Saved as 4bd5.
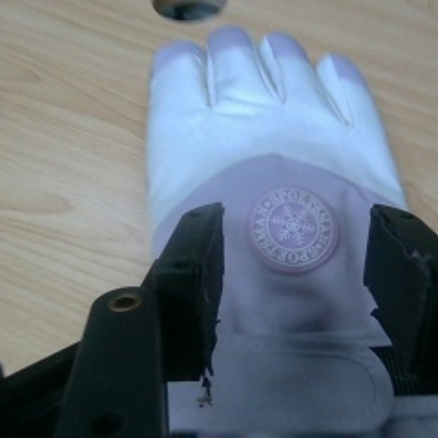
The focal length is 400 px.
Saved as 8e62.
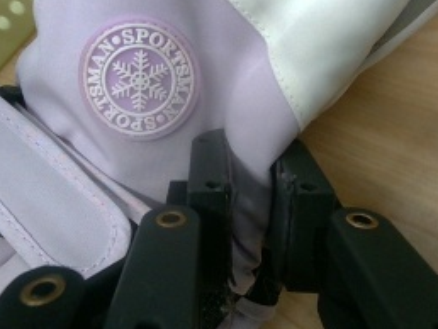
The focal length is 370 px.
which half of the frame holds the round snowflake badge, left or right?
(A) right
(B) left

B

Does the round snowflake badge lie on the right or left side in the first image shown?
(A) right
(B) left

A

